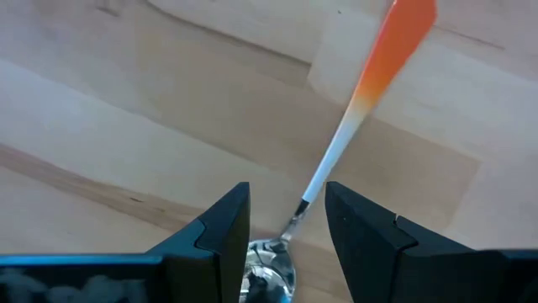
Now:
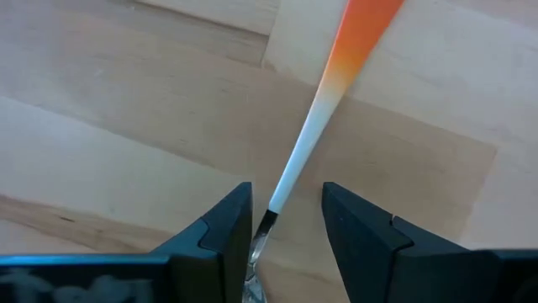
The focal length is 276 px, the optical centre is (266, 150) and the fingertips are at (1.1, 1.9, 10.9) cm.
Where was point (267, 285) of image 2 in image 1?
[298, 261]
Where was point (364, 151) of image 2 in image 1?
[379, 158]
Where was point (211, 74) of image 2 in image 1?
[262, 90]
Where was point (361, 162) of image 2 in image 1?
[377, 166]
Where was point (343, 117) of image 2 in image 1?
[365, 132]
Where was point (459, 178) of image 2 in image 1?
[449, 184]
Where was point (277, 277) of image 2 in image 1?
[307, 254]
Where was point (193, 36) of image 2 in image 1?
[249, 59]
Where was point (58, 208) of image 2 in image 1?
[128, 190]
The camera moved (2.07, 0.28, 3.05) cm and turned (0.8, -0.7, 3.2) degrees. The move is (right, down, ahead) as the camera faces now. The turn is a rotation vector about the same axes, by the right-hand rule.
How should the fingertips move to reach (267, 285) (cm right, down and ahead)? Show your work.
Match in image 1: (298, 261)
Lens distortion: small
Without the rotation = (298, 261) rotated by (-0.8, 0.7, -3.2) degrees = (308, 264)
Parallax in x = 308 − 267 = 41 px
Pixels from centre = 308 − 266 = 42 px
Depth = (focal length × move right − pixels from centre × move ahead) ÷ parallax = (276 × 2.07 − 42 × 3.05) ÷ 41 = (571.32 − 128.1) ÷ 41 = 443.22 ÷ 41 = 10.8 cm
Right of the camera = (x − centre x) × depth ÷ focal length = (267 − 266) × 10.8 ÷ 276 = 0.0 cm
Down from the camera = (y − centre y) × depth ÷ focal length = (285 − 150) × 10.8 ÷ 276 = 5.3 cm
Offset = (right, down, depth) − fingertips = (0.0, 5.3, 10.8) − (1.1, 1.9, 10.9) = (-1.1, 3.4, -0.1) cm
Is that point where the fingertips would close? no
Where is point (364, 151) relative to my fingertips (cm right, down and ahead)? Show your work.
Match in image 1: (379, 158)
Lens distortion: small
Without the rotation = (379, 158) rotated by (-0.8, 0.7, -3.2) degrees = (383, 155)
Parallax in x = 383 − 364 = 19 px
Pixels from centre = 383 − 266 = 117 px
Depth = (focal length × move right − pixels from centre × move ahead) ÷ parallax = (276 × 2.07 − 117 × 3.05) ÷ 19 = (571.32 − 356.85) ÷ 19 = 214.47 ÷ 19 = 11.3 cm
Right of the camera = (x − centre x) × depth ÷ focal length = (364 − 266) × 11.3 ÷ 276 = 4.0 cm
Down from the camera = (y − centre y) × depth ÷ focal length = (151 − 150) × 11.3 ÷ 276 = 0.0 cm
Offset = (right, down, depth) − fingertips = (4.0, 0.0, 11.3) − (1.1, 1.9, 10.9) = (2.9, -1.9, 0.4) cm
Is that point where the fingertips would close? maybe
